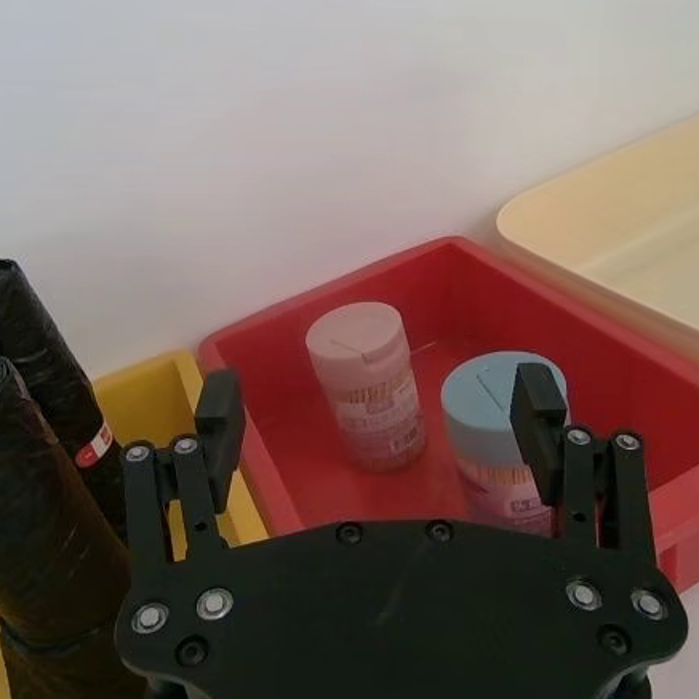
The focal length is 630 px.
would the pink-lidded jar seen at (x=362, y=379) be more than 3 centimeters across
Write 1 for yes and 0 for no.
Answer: 1
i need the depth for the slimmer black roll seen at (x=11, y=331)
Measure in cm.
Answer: around 25.8 centimeters
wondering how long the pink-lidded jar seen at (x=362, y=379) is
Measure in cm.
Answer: around 9.1 centimeters
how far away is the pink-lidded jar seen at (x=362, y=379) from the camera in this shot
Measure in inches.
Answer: around 12.2 inches
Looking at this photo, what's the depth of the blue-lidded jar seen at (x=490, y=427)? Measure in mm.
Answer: around 239 millimeters
